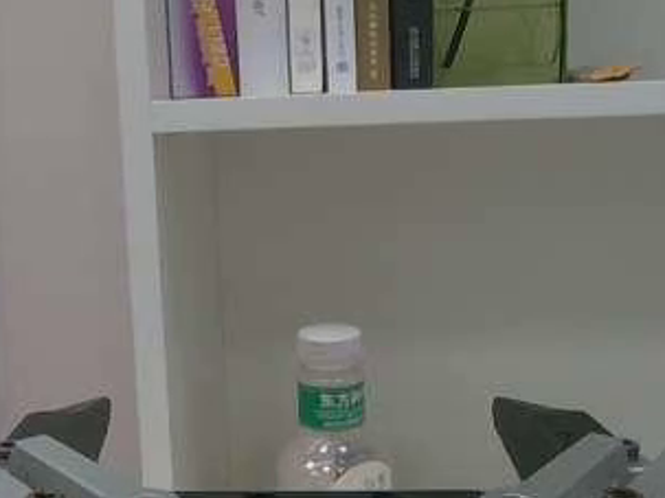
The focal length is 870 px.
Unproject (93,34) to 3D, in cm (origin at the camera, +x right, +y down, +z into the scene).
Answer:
(-20.2, -18.1, 70.5)

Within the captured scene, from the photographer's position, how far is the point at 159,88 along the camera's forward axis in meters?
0.49

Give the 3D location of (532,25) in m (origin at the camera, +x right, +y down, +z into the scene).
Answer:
(0.130, -0.147, 0.571)

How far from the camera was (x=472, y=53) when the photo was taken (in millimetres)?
577

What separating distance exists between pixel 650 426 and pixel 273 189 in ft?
1.22

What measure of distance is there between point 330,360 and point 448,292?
24.2 cm

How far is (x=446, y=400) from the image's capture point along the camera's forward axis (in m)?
0.75

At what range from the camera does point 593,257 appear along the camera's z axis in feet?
2.38

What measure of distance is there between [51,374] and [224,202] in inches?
8.81

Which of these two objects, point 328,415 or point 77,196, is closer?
point 328,415

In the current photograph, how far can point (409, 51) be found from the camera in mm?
515

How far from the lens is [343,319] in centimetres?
73.4

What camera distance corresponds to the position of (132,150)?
18.63 inches

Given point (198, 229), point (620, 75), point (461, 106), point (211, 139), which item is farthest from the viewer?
point (211, 139)

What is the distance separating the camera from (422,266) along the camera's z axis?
0.73m

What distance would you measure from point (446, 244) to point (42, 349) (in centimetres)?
36.5

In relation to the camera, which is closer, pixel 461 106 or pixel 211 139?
pixel 461 106

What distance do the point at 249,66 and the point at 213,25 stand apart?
33 millimetres

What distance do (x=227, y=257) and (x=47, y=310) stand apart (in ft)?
0.56

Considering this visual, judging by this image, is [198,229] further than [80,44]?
No

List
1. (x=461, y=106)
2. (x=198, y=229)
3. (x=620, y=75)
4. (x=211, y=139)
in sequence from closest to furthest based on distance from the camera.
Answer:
(x=461, y=106), (x=620, y=75), (x=198, y=229), (x=211, y=139)

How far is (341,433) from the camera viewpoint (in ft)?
1.71

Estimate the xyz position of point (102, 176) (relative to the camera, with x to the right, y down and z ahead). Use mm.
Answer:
(-198, -62, 725)
